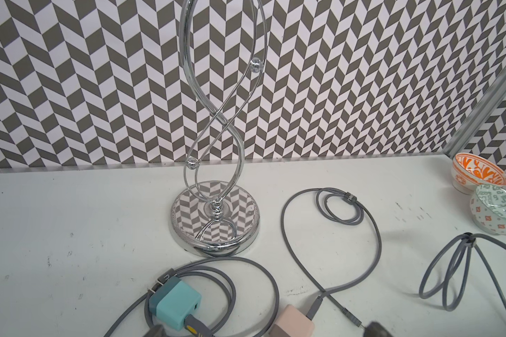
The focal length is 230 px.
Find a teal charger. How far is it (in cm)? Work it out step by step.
Position in the image: (175, 299)
Edges: (158, 289), (189, 314)
Span in pixels = √((189 - 158)² + (314 - 289)²) = 40 px
Physical span ≈ 4.8 cm
Depth = focal length · physical span / span in pixels = 230 · 4.8 / 40 = 27.6 cm
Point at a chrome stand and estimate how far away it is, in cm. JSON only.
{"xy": [213, 211], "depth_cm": 38.9}
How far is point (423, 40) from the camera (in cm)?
45.8
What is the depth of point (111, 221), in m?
0.378
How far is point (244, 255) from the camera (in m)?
0.369
